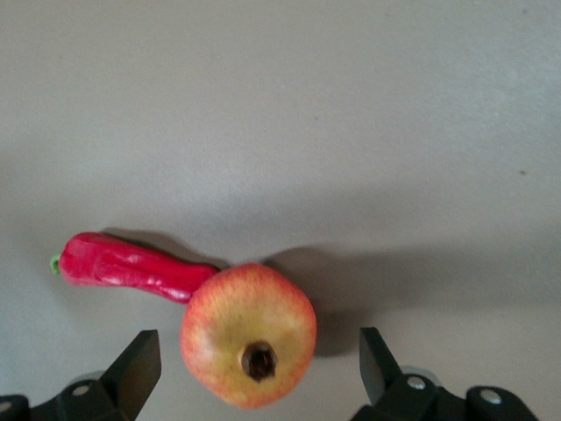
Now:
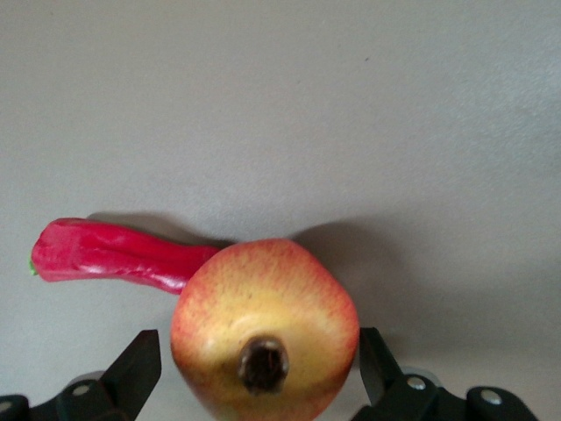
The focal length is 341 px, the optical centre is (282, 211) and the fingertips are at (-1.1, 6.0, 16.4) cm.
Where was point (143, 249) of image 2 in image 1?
[153, 267]
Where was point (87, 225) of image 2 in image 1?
[105, 243]
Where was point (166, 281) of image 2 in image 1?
[173, 294]
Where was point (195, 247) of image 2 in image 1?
[196, 266]
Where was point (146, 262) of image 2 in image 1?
[156, 277]
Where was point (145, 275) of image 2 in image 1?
[155, 288]
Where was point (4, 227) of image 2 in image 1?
[28, 229]
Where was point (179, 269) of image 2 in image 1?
[184, 284]
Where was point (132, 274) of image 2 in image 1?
[145, 286]
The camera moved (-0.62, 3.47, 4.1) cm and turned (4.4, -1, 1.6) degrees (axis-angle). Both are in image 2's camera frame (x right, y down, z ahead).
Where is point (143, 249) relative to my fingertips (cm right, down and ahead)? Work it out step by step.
In image 1: (153, 267)
Lens distortion: small
Corrected for the turn = (153, 267) rotated by (-4.4, 1, -1.6) degrees = (160, 297)
Disparity in y = 297 − 249 = 48 px
Pixels from centre = 297 − 211 = 86 px
Depth = (focal length × move down − pixels from centre × move ahead) / disparity = (341 × 3.47 − 86 × 4.1) / 48 = (1183.27 − 352.6) / 48 = 830.67 / 48 = 17.3 cm
Right of the camera = (x − centre x) × depth / focal length = (143 − 282) × 17.3 / 341 = -7.1 cm
Down from the camera = (y − centre y) × depth / focal length = (249 − 211) × 17.3 / 341 = 1.9 cm
Offset = (right, down, depth) − fingertips = (-7.1, 1.9, 17.3) − (-1.1, 6.0, 16.4) = (-6.0, -4.1, 0.9) cm
Between the fingers? no
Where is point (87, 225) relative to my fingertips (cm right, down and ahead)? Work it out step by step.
In image 1: (105, 243)
Lens distortion: small
Corrected for the turn = (105, 243) rotated by (-4.4, 1, -1.6) degrees = (112, 274)
Disparity in y = 274 − 225 = 49 px
Pixels from centre = 274 − 211 = 63 px
Depth = (focal length × move down − pixels from centre × move ahead) / disparity = (341 × 3.47 − 63 × 4.1) / 49 = (1183.27 − 258.3) / 49 = 924.97 / 49 = 18.9 cm
Right of the camera ≈ -11.0 cm
Down from the camera ≈ 0.8 cm
Offset = (right, down, depth) − fingertips = (-11.0, 0.8, 18.9) − (-1.1, 6.0, 16.4) = (-9.9, -5.2, 2.5) cm
Between the fingers? no
